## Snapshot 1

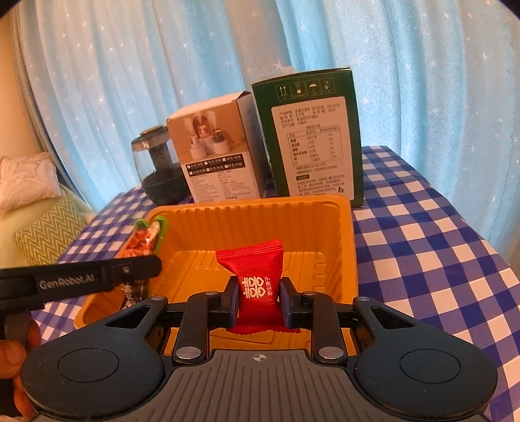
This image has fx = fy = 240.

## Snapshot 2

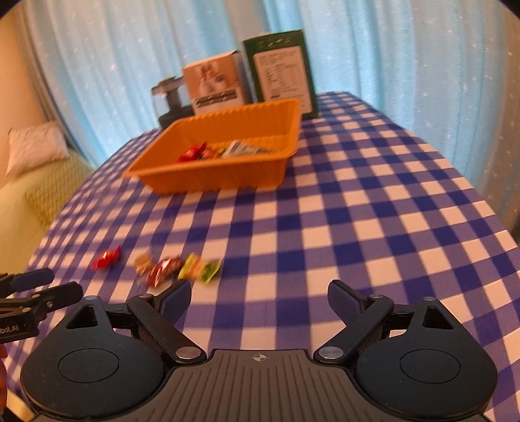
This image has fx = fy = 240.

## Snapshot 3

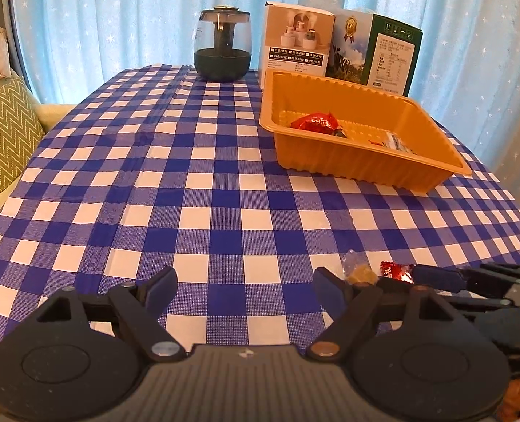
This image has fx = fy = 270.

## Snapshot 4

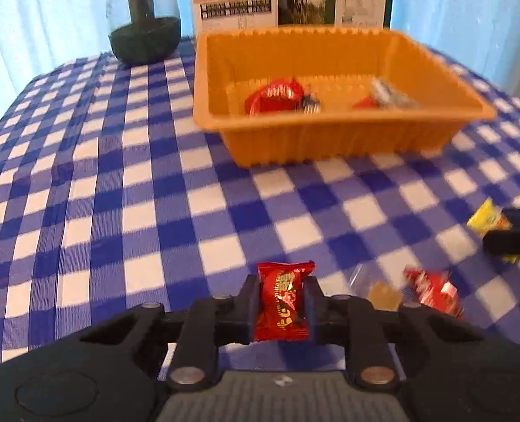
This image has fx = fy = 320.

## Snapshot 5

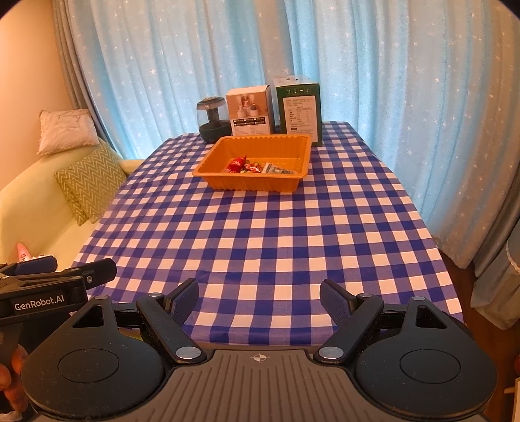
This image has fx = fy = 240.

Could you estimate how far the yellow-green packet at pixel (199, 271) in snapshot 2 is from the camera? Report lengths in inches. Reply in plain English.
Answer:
Estimated at 9.0 in.
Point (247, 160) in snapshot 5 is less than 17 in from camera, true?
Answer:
Nope
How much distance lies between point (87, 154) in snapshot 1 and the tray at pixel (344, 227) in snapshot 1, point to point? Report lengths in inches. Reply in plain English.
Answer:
It comes to 49.4 in.
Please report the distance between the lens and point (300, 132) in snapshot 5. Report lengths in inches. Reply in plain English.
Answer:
I'd estimate 27.2 in.
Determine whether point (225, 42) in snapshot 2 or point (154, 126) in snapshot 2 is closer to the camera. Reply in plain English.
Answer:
Closer: point (225, 42) in snapshot 2
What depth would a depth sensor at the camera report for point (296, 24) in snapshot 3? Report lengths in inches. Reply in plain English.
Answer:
16.7 in.
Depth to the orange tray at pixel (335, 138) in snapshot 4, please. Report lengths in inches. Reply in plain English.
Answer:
It's about 10.0 in away.
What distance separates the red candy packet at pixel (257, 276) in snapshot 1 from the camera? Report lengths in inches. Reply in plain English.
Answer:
5.3 in, roughly.
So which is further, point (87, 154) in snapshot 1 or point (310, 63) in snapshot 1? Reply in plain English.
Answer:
Looks like point (87, 154) in snapshot 1.
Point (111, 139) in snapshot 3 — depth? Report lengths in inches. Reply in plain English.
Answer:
Close to 12.5 in.
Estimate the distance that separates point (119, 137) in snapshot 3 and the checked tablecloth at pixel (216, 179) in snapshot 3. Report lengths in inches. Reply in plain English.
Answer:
Straight line: 6.4 in.
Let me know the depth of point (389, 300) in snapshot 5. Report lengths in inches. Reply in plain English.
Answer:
It's 12.4 in away.
